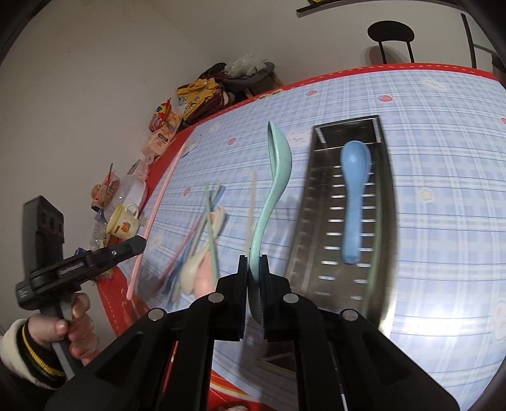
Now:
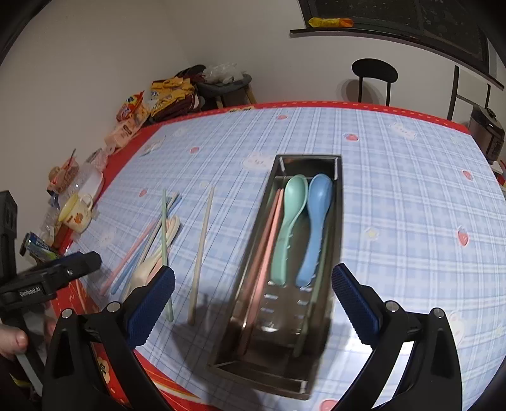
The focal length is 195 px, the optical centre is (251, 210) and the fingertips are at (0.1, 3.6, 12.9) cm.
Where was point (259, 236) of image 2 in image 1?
[306, 213]
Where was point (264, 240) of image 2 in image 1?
[313, 216]
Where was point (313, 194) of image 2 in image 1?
[346, 162]
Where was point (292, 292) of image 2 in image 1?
[349, 270]
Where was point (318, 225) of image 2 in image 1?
[357, 193]
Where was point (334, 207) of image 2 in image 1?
[380, 171]
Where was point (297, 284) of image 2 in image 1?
[346, 260]
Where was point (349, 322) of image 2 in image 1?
[412, 300]
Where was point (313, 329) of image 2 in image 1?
[374, 310]
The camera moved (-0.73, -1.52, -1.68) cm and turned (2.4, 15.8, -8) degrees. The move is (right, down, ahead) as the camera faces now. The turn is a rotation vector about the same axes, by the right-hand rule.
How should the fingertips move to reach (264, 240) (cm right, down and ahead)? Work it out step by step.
In image 1: (313, 216)
Lens distortion: too large to triangulate
Depth ≈ 22.3 cm
Right of the camera = (x - centre x) · depth / focal length = (264 - 251) · 22.3 / 195 = 1.5 cm
Down from the camera = (y - centre y) · depth / focal length = (240 - 210) · 22.3 / 195 = 3.4 cm
From the fingertips = (right, down, depth) - fingertips = (1.5, 3.4, 22.3) - (0.1, 3.6, 12.9) = (1.4, -0.2, 9.4) cm
Would closing now pinch that exact spot? no
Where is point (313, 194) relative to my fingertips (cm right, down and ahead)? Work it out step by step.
In image 1: (346, 162)
Lens distortion: too large to triangulate
Depth ≈ 24.4 cm
Right of the camera ≈ 8.0 cm
Down from the camera ≈ -2.0 cm
From the fingertips = (right, down, depth) - fingertips = (8.0, -2.0, 24.4) - (0.1, 3.6, 12.9) = (7.9, -5.6, 11.5) cm
Would closing now pinch that exact spot? no
